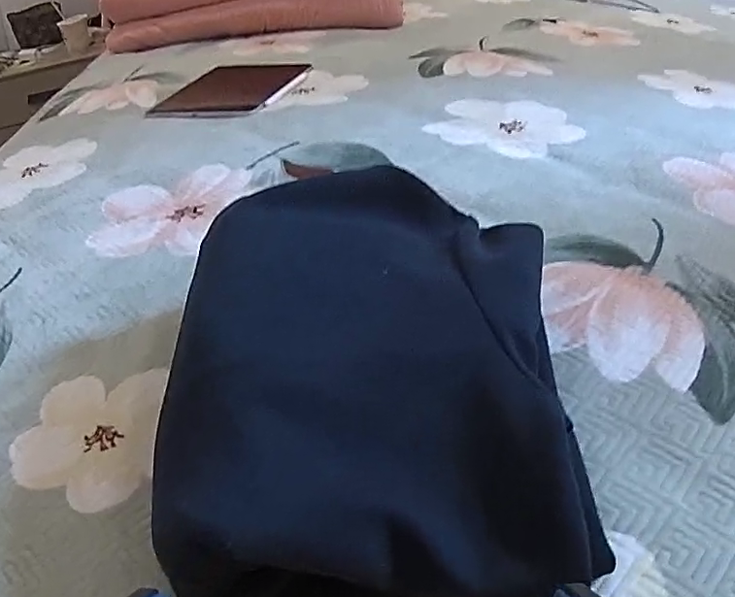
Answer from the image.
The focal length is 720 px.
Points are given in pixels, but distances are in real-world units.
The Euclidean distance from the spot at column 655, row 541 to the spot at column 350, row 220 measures 0.282 m.
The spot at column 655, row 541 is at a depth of 0.355 m.
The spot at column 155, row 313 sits 0.560 m from the camera.
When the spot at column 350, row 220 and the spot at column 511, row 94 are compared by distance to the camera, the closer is the spot at column 350, row 220.
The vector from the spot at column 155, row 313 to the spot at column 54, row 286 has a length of 0.123 m.
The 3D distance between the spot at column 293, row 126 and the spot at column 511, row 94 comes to 0.309 m.
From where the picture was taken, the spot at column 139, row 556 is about 0.361 m away.
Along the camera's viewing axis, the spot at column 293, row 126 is 0.907 m out.
